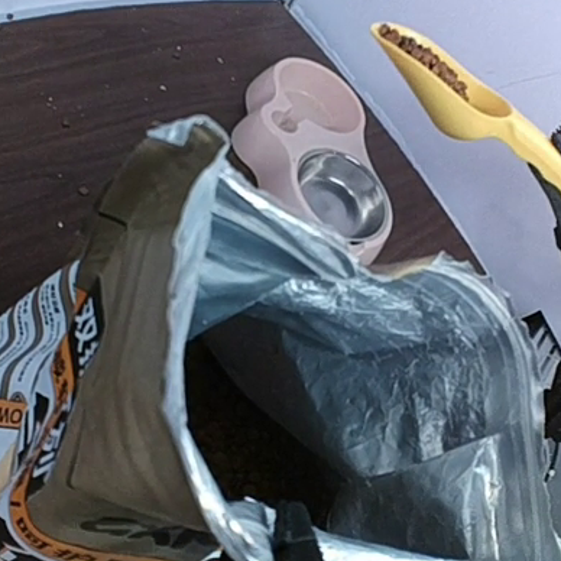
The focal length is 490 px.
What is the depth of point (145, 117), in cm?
50.5
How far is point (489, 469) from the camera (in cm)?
15.7
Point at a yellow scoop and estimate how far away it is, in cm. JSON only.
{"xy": [482, 117], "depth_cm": 31.1}
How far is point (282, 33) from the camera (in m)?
0.706
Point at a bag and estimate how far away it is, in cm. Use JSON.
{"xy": [399, 370], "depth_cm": 18.6}
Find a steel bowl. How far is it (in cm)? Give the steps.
Pixel: (341, 190)
Edges: (300, 163), (385, 223)
Span in pixels = sqrt((385 - 300)**2 + (223 - 163)**2) = 104 px
True span ~ 11.7 cm
Depth = focal length * true span / span in pixels = 490 * 11.7 / 104 = 55.1 cm
